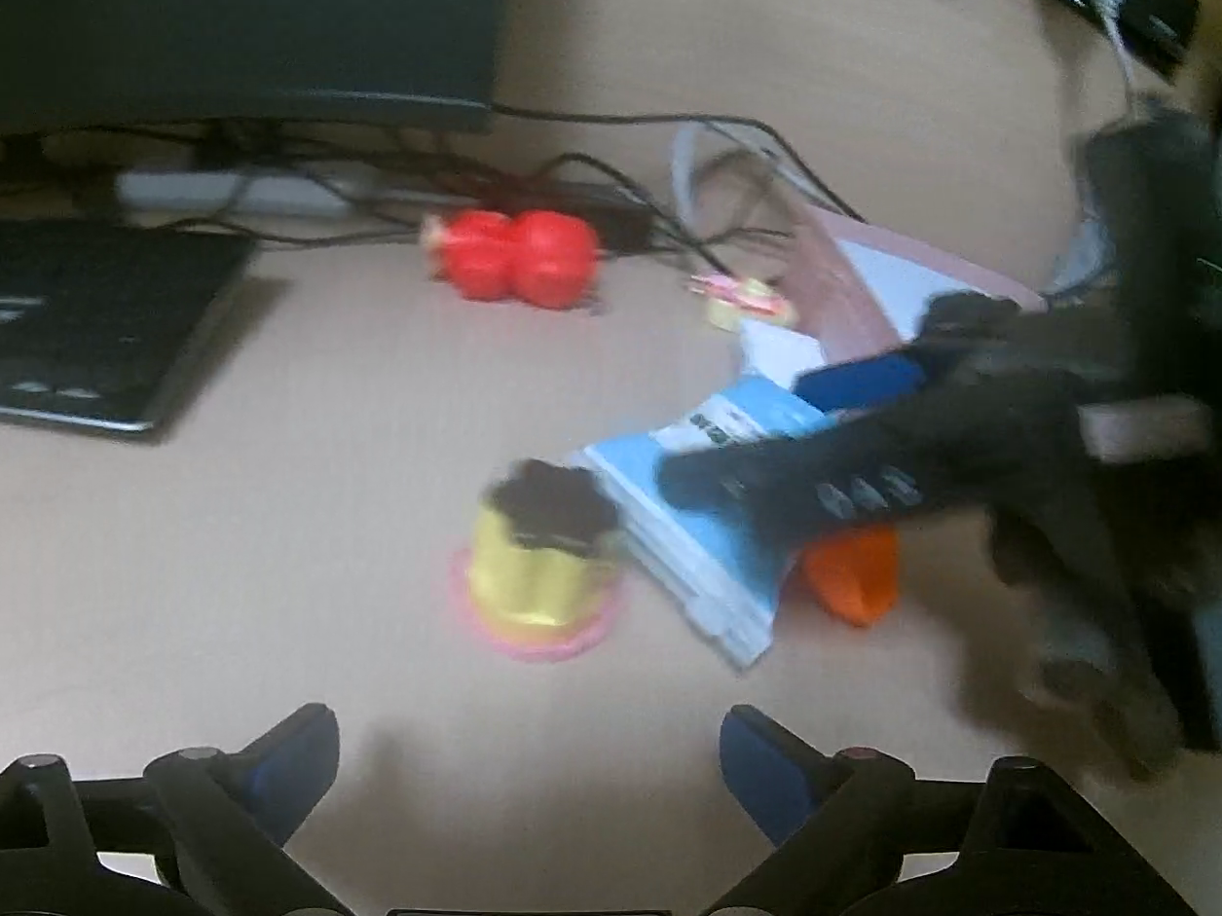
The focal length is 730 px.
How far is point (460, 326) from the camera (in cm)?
34.9
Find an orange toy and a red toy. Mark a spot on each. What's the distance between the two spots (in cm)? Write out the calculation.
Orange toy: at (851, 569), depth ≈ 23.2 cm
Red toy: at (542, 258), depth ≈ 34.8 cm
Offset across the image ≈ 18.3 cm
Depth offset = 34.8 - 23.2 = 11.6 cm
Total distance = sqrt(offset across the image^2 + depth offset^2) = sqrt(18.3^2 + 11.6^2) = 21.7 cm
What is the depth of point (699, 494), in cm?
20.9
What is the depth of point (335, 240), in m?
0.40
